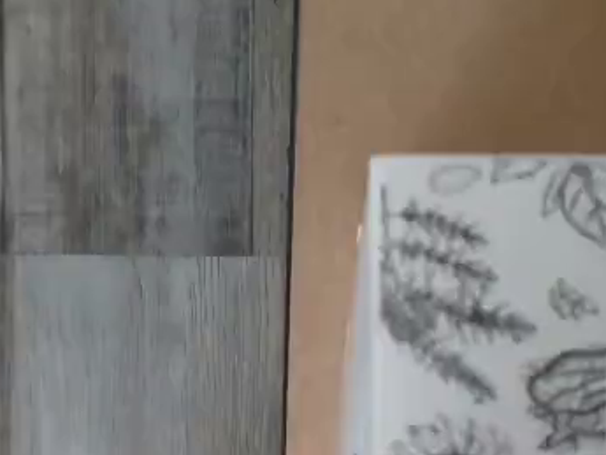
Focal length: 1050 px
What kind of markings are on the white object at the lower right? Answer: It has dark grey line drawings that look like plants and other natural shapes.
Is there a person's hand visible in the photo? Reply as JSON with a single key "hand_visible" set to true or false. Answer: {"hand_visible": false}
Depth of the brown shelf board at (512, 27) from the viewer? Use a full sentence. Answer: The z-distance from the camera to the brown shelf board at (512, 27) is 29.4 centimetres.
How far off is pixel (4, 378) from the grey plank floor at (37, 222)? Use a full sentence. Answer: The straight-line distance between the grey plank floor at (37, 222) and pixel (4, 378) is 5.5 centimetres.
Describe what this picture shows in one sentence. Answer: A white object with dark sketch-like drawings rests on a plain brown surface, next to grey wood-look planks.
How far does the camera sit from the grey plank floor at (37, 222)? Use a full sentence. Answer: The distance from the camera to the grey plank floor at (37, 222) is 37.1 centimetres.
